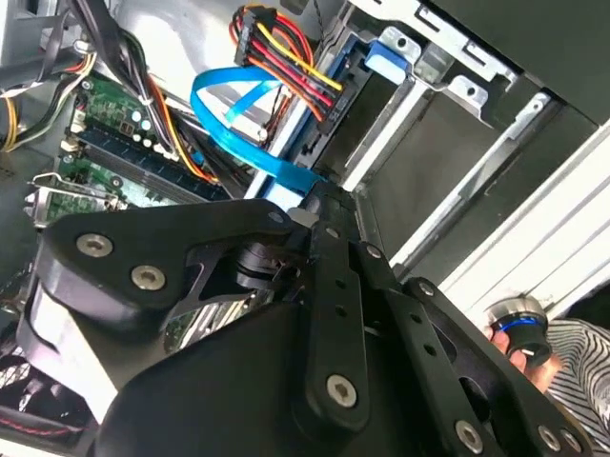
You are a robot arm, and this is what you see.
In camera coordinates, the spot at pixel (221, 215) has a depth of 10.0 cm.
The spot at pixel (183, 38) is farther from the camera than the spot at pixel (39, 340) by 21.8 cm.
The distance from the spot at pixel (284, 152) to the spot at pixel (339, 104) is 3.9 cm.
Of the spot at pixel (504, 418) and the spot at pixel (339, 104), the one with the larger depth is the spot at pixel (339, 104).
